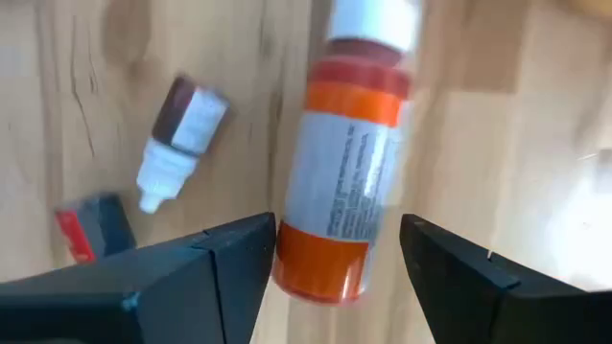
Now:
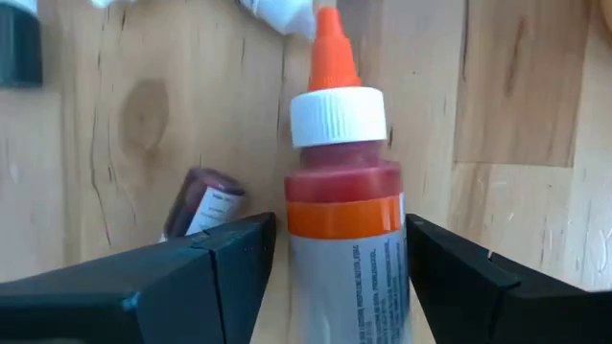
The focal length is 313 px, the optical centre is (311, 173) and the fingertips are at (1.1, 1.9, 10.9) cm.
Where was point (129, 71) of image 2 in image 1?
out of view
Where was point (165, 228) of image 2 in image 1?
[152, 133]
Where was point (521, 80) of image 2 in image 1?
[479, 12]
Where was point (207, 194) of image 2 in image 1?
[196, 95]
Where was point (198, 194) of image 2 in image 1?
[186, 95]
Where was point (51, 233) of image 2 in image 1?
[30, 143]
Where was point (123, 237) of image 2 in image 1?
[107, 147]
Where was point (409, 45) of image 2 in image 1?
out of view
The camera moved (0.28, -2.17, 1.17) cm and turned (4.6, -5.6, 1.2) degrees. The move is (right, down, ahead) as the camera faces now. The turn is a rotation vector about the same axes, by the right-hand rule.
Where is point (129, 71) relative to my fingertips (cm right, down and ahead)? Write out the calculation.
In image 1: out of view, so can't triangulate
Depth ≈ 10.8 cm
Right of the camera = (x - centre x) × depth / focal length = (129 - 311) × 10.8 / 313 = -6.3 cm
Down from the camera = (y - centre y) × depth / focal length = (71 - 173) × 10.8 / 313 = -3.5 cm
Offset = (right, down, depth) - fingertips = (-6.3, -3.5, 10.8) - (1.1, 1.9, 10.9) = (-7.4, -5.4, -0.1) cm
Between the fingers? no
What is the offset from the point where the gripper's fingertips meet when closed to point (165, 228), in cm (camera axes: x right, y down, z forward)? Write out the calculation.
In image 1: (152, 133)
Lens distortion: small
Corrected for the turn = (152, 133) rotated by (-4.6, 5.6, -1.2) degrees = (189, 162)
Disparity in y = 162 - 228 = -66 px
Pixels from centre = 162 - 173 = -11 px
Depth = (focal length × move down - pixels from centre × move ahead) / disparity = (313 × (-2.17) - (-11) × 1.17) / (-66) = (-679.21 - (-12.87)) / (-66) = -666.34 / (-66) = 10.1 cm
Right of the camera = (x - centre x) × depth / focal length = (165 - 311) × 10.1 / 313 = -4.7 cm
Down from the camera = (y - centre y) × depth / focal length = (228 - 173) × 10.1 / 313 = 1.8 cm
Offset = (right, down, depth) - fingertips = (-4.7, 1.8, 10.1) - (1.1, 1.9, 10.9) = (-5.8, -0.1, -0.8) cm
Between the fingers? no
